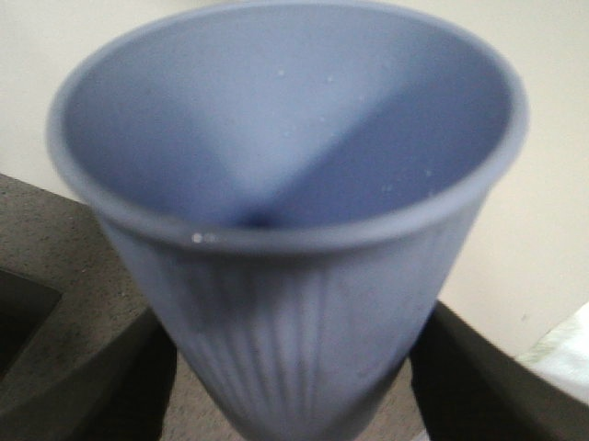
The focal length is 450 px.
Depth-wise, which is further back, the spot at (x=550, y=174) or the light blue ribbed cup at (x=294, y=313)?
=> The spot at (x=550, y=174).
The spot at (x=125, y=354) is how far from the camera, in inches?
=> 3.4 inches.
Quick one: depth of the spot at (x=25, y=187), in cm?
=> 45.3 centimetres.
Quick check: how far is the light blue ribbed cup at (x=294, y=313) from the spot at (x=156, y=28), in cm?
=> 7.1 centimetres.
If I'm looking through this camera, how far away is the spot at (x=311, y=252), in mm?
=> 59 millimetres.
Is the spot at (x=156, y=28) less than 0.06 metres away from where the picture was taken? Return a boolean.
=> False
